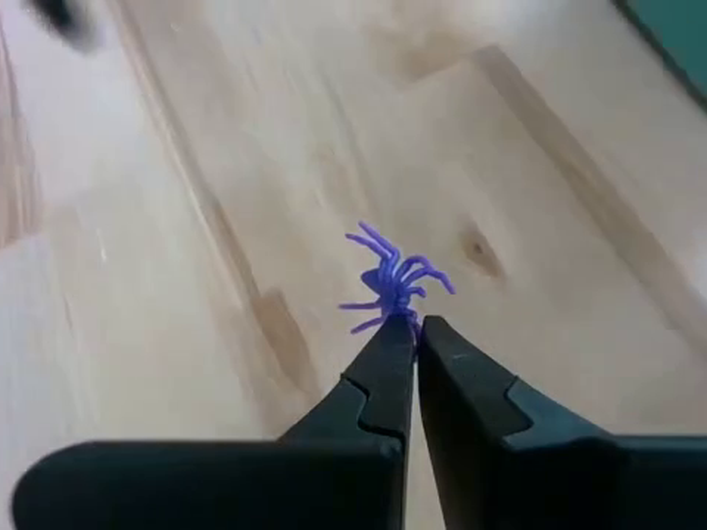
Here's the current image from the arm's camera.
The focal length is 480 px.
Query: Estimate the camera's range to the surface at 641,131. I need it in mm.
Result: 152 mm
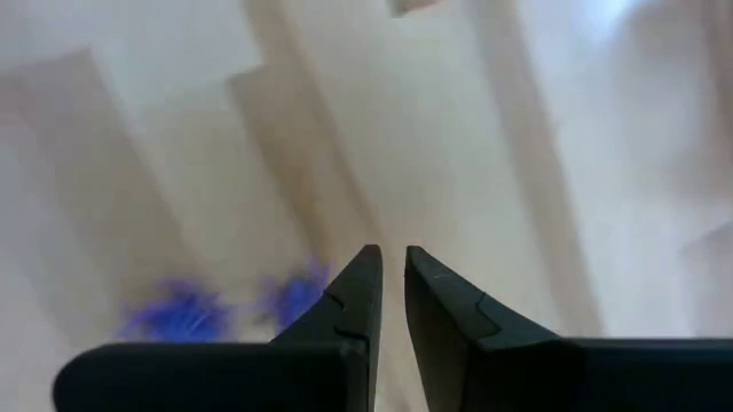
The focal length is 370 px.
Query: Estimate the camera's range to the surface at 425,215. I need it in mm.
Result: 131 mm
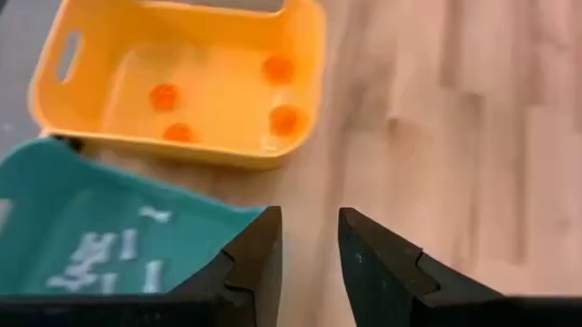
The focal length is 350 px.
Query: Estimate the camera's range to the surface at 164,31. I need it in mm.
Result: 326 mm
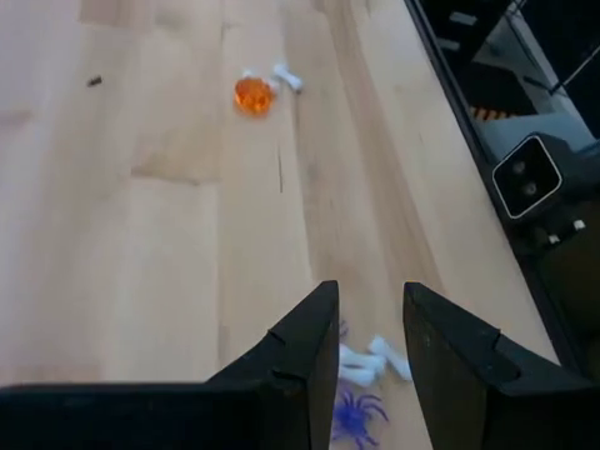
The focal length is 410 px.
Query: Estimate the camera's range to the surface at 75,103. I need it in mm.
Result: 229 mm
